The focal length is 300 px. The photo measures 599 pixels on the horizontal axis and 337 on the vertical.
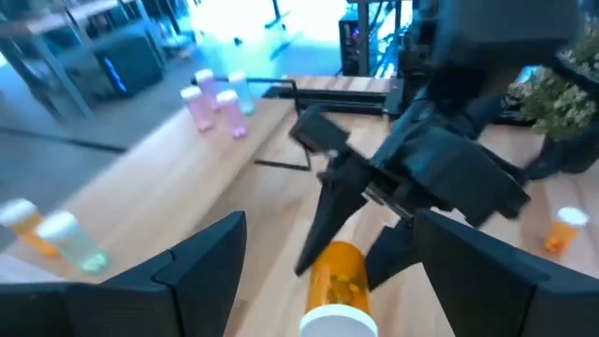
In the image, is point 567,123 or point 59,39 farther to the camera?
point 59,39

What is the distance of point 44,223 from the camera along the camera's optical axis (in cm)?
25.6

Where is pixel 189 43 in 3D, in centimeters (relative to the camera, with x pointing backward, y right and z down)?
(-414.2, -155.5, -175.9)

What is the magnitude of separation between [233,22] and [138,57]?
1760 mm

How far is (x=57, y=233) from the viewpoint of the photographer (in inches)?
9.88

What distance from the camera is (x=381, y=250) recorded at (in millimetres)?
237

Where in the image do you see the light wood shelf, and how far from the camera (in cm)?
(169,178), 38.0 cm

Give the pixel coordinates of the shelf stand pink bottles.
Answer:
(213, 105)

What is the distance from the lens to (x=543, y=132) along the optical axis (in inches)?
16.57

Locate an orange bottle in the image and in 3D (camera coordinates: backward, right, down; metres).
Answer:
(339, 282), at (-0.194, 0.024, 0.071)

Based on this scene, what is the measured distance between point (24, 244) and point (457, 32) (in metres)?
0.445

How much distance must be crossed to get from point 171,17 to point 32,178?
2.631 metres

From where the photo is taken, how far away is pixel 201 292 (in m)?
0.070

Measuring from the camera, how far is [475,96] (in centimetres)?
19.7

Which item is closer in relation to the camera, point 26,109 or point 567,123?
point 567,123

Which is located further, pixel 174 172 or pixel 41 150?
pixel 41 150

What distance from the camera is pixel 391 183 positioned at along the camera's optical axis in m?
0.218

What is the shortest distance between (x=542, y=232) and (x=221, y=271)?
48.1 centimetres

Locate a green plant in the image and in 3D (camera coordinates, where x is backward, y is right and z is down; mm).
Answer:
(562, 89), at (-392, 339, -107)

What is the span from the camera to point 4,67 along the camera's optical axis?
3.209 m

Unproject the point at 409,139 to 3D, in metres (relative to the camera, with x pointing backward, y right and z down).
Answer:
(-0.204, 0.072, -0.021)
